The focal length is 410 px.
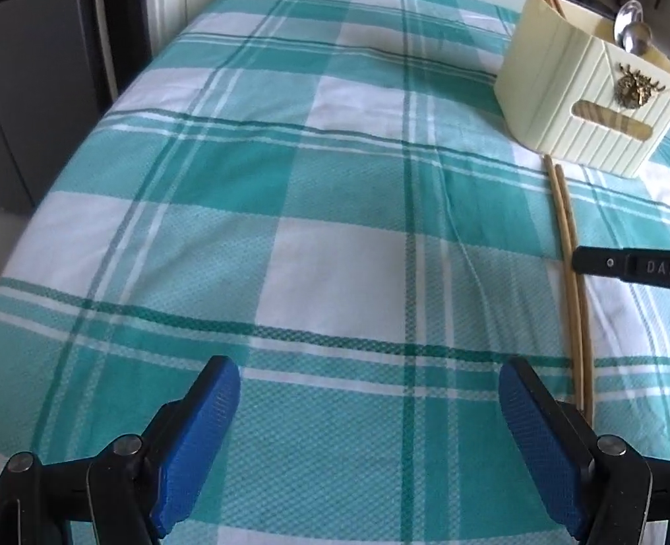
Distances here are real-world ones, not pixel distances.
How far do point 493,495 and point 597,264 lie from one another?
0.503 feet

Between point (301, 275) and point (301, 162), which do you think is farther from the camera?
point (301, 162)

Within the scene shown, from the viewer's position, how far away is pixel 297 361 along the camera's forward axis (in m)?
0.194

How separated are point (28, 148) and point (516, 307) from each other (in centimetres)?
122.4

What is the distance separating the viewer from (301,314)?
0.210 meters

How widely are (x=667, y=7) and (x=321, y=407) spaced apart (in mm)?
1391

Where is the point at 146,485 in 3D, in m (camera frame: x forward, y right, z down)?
(0.067, -0.038, 0.043)

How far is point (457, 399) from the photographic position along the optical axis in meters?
0.189

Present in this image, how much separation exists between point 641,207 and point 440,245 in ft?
0.782

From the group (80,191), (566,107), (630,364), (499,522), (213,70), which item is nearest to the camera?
(499,522)

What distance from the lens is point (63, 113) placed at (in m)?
0.778

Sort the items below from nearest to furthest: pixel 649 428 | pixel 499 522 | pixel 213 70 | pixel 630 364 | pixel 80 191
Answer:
pixel 499 522, pixel 649 428, pixel 630 364, pixel 80 191, pixel 213 70

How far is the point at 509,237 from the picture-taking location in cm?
25.8

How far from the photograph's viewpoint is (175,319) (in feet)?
0.656

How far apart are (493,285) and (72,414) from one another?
0.244 meters

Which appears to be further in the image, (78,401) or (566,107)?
(566,107)

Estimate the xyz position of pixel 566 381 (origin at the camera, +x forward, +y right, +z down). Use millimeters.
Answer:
(199, 130, 64)

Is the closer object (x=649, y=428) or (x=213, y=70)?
(x=649, y=428)

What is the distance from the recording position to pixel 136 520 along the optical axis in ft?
0.181

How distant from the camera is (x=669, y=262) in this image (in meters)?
0.140

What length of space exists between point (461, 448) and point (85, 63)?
3.089 ft

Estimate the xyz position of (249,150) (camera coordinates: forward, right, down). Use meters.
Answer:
(0.280, -0.062, -0.087)

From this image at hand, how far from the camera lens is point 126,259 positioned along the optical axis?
216mm
